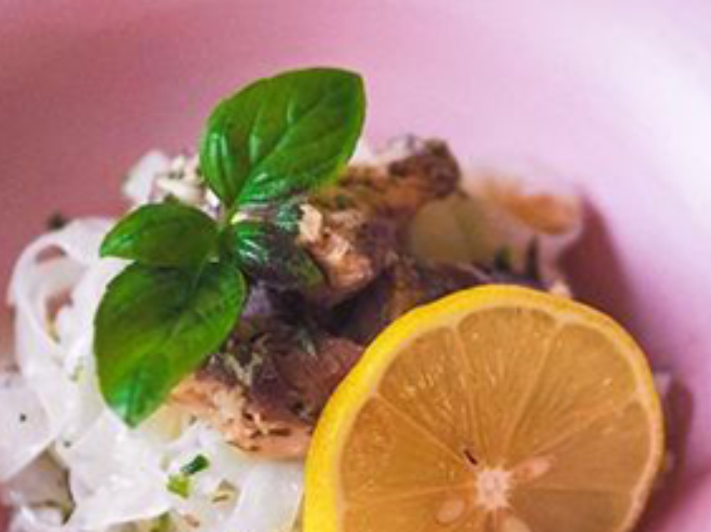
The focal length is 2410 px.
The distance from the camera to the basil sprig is 14.2 in.
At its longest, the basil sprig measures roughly 2.4 in.
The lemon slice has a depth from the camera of 14.2 in.
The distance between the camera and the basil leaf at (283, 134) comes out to 14.1 in.
